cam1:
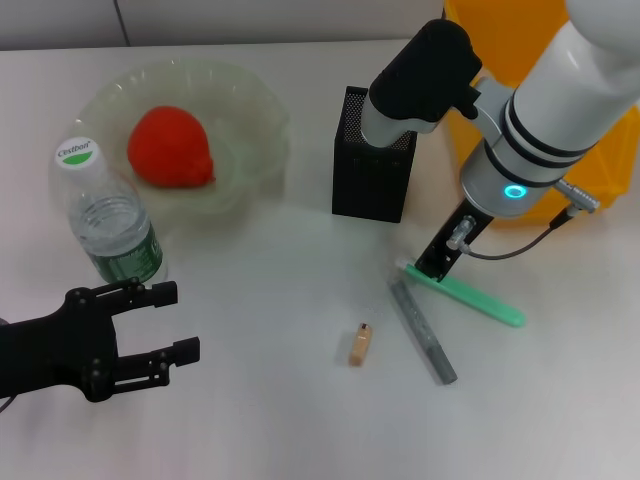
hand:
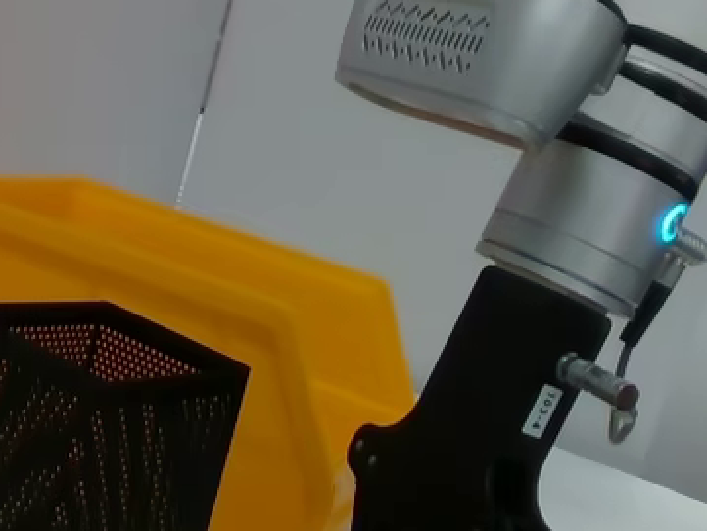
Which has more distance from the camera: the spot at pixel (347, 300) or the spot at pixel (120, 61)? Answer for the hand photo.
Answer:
The spot at pixel (120, 61).
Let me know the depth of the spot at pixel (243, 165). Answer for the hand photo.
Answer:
About 96.2 centimetres.
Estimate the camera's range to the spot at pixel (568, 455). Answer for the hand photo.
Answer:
About 84.9 centimetres.
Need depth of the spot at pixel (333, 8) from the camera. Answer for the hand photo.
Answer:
About 93.2 centimetres.
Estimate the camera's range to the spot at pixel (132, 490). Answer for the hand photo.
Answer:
About 36.4 centimetres.
